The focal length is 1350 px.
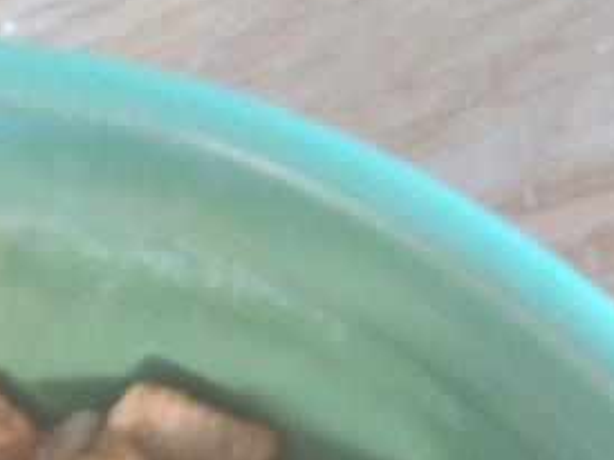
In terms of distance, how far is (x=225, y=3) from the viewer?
0.17 m

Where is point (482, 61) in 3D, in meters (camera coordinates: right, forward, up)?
(0.021, 0.164, 0.020)

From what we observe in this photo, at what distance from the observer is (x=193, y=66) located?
17.0 centimetres

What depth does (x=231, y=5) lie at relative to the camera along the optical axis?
169 mm

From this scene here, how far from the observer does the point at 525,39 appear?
0.16 metres

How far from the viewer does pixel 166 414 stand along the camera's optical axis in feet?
0.50

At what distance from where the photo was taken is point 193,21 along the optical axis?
0.17 metres

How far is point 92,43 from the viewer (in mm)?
172

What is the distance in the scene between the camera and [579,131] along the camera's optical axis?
0.533ft

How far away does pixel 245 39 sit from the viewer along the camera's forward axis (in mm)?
169
